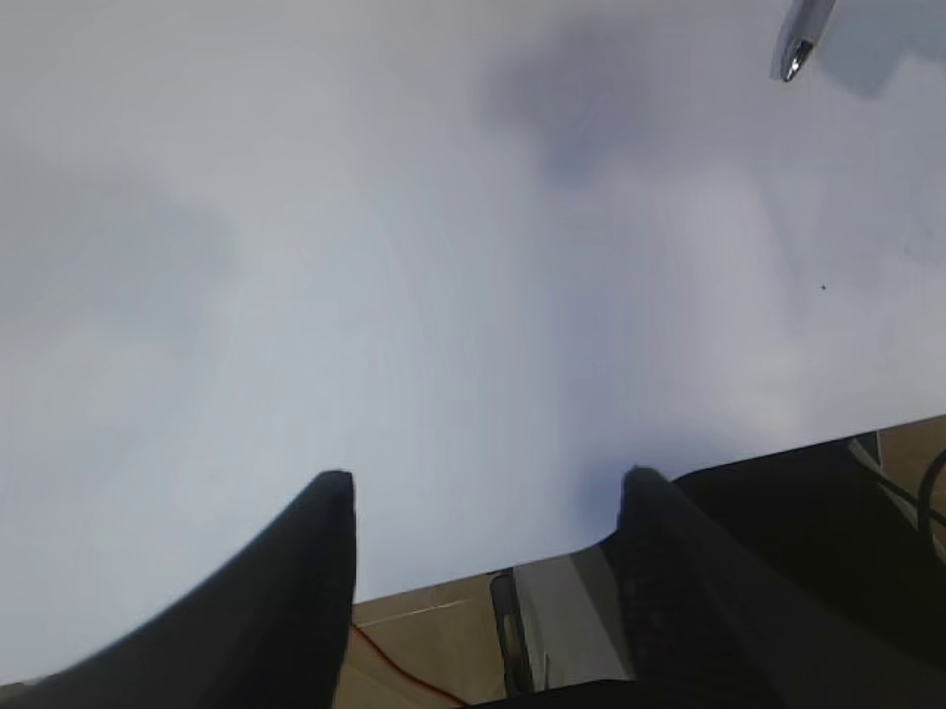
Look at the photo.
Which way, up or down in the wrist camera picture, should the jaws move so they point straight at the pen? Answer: up
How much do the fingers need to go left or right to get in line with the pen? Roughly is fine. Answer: right 14 cm
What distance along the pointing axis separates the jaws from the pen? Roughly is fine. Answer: approximately 23 cm
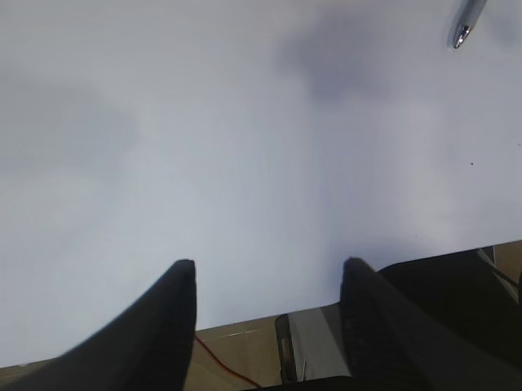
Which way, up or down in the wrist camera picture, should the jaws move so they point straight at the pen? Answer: up
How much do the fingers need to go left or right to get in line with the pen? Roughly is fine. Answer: right 15 cm
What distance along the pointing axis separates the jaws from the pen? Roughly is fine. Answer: approximately 23 cm
